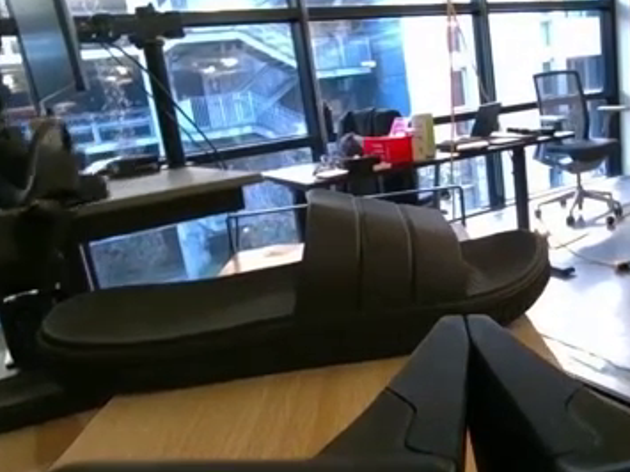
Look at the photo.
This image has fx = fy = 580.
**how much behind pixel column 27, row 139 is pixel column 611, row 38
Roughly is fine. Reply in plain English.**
That's about 13ft.

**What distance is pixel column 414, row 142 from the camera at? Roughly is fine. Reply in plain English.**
Its depth is about 9ft.

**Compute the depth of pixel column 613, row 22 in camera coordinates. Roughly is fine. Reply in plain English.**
Its depth is about 14ft.

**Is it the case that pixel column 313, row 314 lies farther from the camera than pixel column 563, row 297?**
Nope

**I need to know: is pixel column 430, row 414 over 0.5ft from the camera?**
Nope

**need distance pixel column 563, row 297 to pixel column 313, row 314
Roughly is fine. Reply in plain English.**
About 9ft apart.

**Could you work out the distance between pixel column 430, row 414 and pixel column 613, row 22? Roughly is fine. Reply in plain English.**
It's about 17ft.

